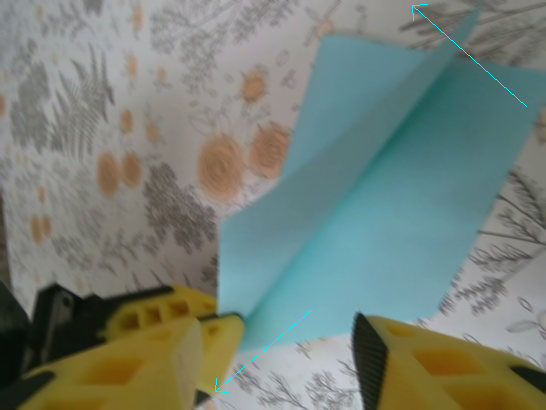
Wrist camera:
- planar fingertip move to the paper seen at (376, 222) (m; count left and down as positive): -0.044, -0.002
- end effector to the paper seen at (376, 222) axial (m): 0.061
